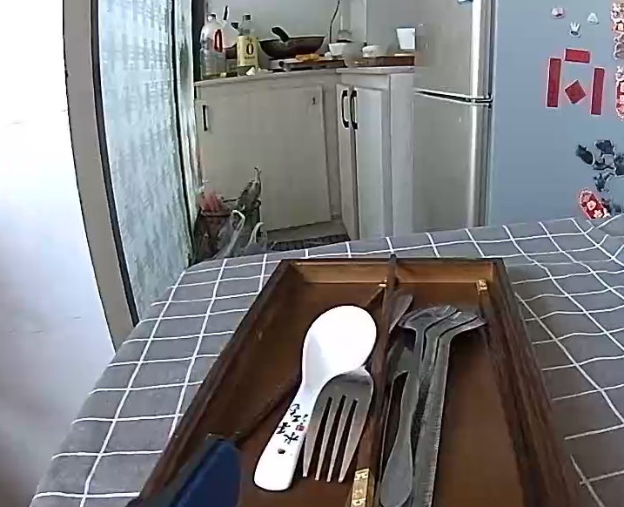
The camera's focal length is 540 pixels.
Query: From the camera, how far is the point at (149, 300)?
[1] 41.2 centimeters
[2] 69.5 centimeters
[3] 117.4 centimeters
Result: 3
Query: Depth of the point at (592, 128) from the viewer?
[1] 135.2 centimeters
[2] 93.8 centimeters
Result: 2
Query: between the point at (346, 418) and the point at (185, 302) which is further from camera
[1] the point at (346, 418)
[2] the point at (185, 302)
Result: 2
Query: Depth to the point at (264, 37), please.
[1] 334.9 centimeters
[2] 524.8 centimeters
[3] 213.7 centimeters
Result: 3
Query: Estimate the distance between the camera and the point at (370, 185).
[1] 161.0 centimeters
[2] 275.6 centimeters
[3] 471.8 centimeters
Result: 1
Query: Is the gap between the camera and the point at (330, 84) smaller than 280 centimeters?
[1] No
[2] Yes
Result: 2
